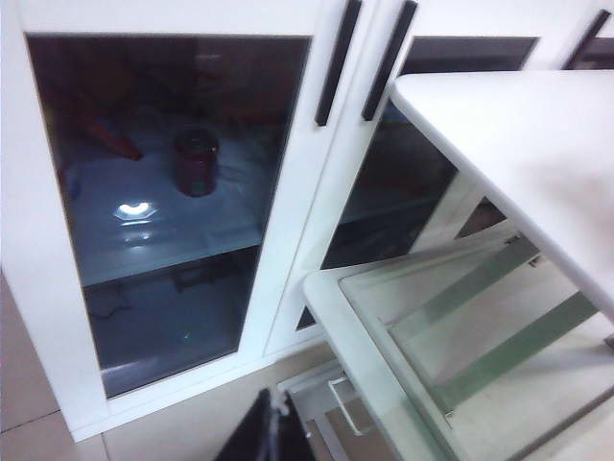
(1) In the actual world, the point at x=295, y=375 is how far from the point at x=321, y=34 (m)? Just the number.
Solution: 0.825
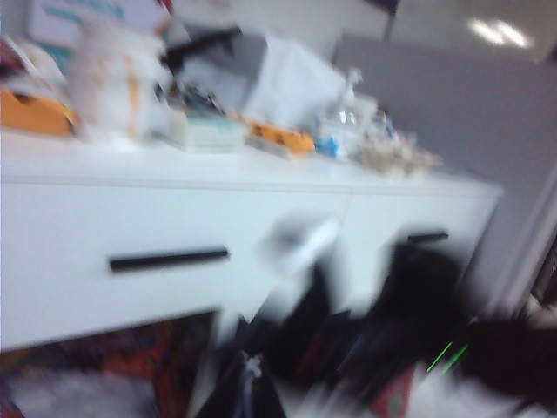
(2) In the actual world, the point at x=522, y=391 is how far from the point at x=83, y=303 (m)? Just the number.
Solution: 0.419
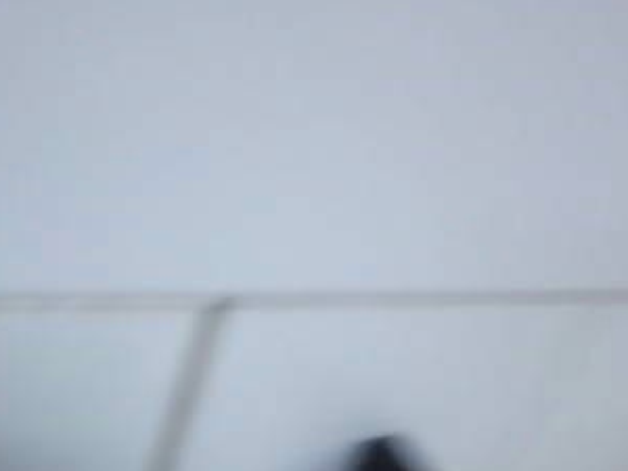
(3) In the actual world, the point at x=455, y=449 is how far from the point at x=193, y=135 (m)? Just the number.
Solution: 0.089
